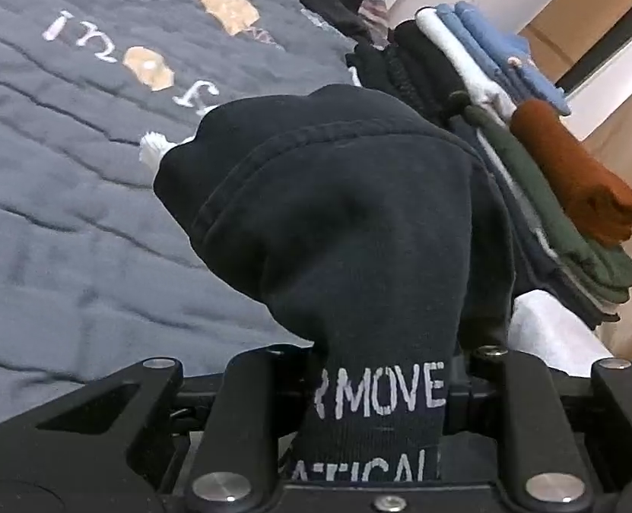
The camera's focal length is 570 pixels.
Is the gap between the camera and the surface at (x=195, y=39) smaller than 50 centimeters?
no

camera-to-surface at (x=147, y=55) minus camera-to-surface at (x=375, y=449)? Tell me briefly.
43.8 centimeters.

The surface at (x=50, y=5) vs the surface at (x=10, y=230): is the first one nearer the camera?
no

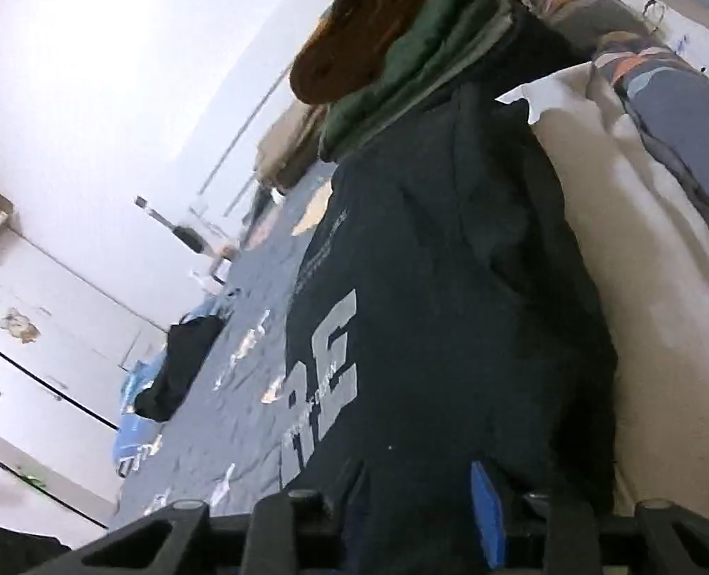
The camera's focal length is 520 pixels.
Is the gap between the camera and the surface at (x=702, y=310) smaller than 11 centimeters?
no

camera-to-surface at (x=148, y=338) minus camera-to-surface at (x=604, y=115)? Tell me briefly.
278.0 centimeters.

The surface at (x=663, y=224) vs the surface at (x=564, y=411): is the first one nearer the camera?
no

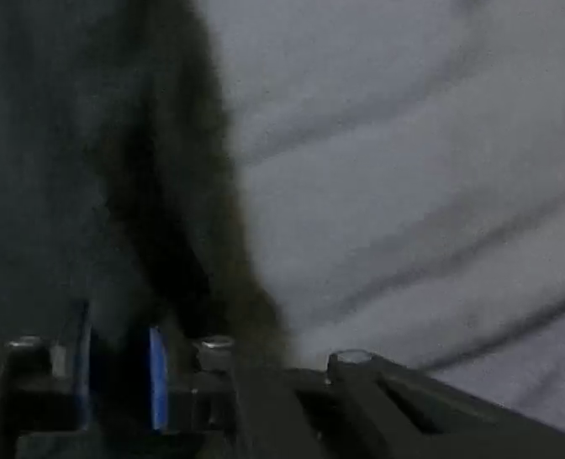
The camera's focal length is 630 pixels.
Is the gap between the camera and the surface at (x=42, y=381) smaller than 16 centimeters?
yes

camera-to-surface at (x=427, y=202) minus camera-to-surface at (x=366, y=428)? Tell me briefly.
10.5 centimeters.

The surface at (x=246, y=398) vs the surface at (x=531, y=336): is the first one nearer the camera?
yes

